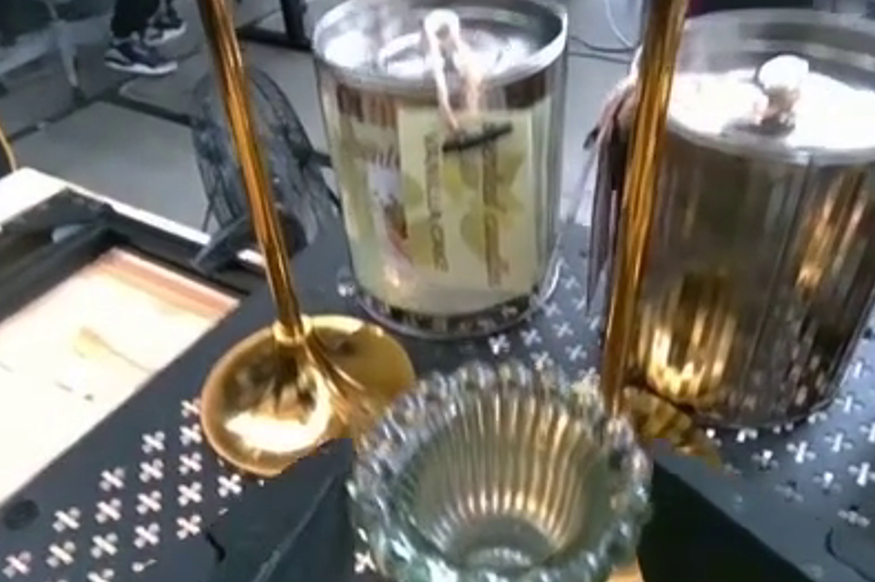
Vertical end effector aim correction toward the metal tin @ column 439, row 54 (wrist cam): up
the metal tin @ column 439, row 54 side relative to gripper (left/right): left
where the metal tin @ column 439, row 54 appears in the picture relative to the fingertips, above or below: above
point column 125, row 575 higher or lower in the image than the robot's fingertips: lower
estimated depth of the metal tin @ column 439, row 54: 7.7 inches
